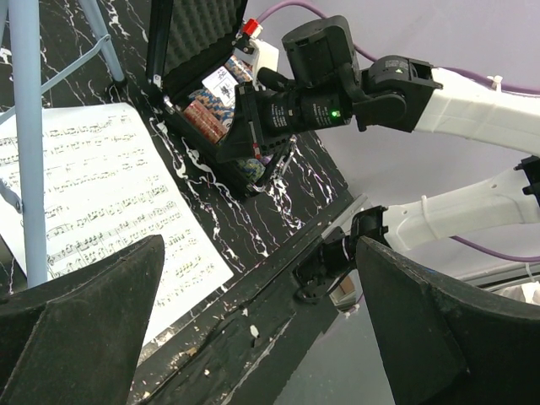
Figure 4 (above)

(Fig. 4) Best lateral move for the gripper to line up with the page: left.
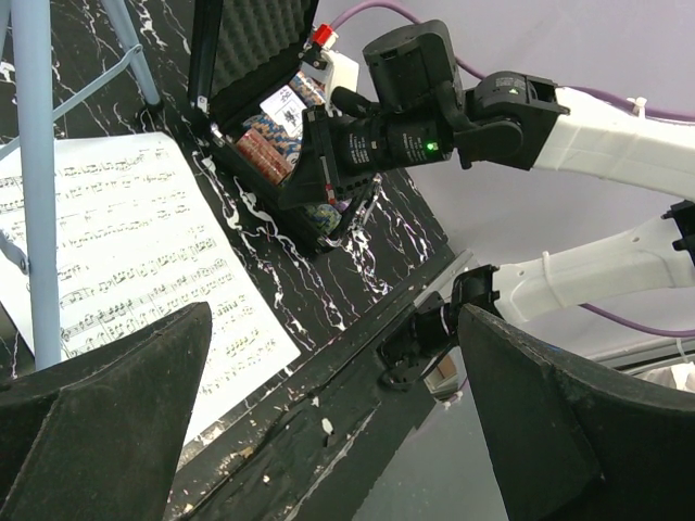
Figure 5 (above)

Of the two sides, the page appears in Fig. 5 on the left.
